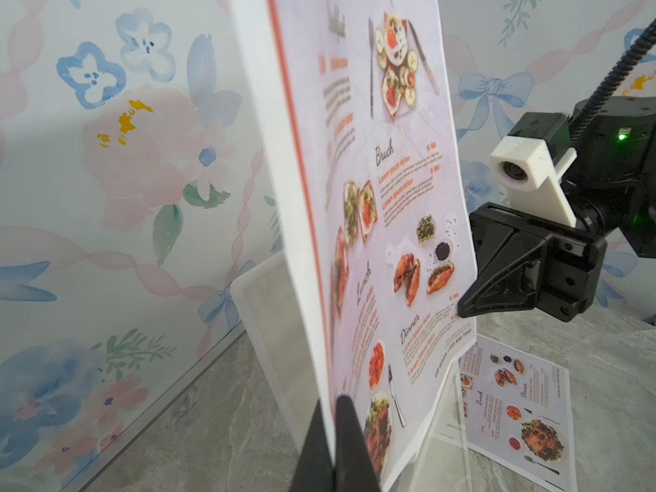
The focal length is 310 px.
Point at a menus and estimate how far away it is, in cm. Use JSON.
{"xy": [516, 387], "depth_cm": 54.5}
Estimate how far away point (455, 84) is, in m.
0.701
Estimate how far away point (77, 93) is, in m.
0.334
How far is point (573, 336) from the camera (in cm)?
62.8
